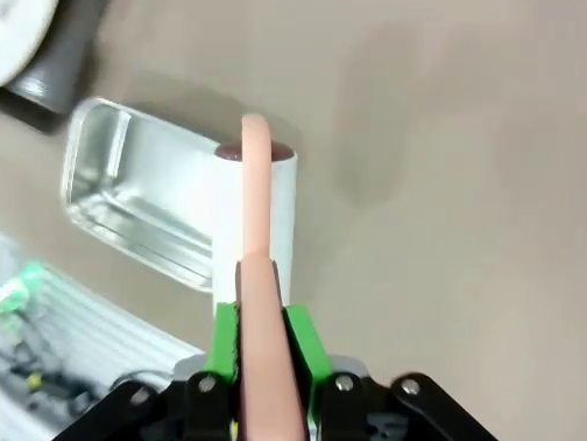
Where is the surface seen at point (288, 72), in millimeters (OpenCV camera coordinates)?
(-4, -122, 335)

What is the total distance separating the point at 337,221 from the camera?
36.6cm

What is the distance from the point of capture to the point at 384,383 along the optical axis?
408 mm

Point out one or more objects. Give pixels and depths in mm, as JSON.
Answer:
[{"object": "handle", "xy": [256, 196], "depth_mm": 170}]

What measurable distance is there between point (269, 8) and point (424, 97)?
5.78 inches

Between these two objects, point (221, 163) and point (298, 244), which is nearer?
point (221, 163)

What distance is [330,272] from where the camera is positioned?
38.3 centimetres

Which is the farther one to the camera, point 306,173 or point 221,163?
point 306,173

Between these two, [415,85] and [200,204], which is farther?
[200,204]

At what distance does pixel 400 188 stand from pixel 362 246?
62 millimetres

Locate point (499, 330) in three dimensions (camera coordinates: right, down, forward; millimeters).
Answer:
(198, 106, 363)

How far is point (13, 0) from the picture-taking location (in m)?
0.35

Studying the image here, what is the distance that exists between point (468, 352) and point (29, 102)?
53.7cm

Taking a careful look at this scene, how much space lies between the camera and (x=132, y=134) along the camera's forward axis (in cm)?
38.5

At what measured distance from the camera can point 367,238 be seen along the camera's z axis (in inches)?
14.36

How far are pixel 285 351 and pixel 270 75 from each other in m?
0.27

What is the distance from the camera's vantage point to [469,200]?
334 mm

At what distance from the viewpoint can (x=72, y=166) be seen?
1.140ft
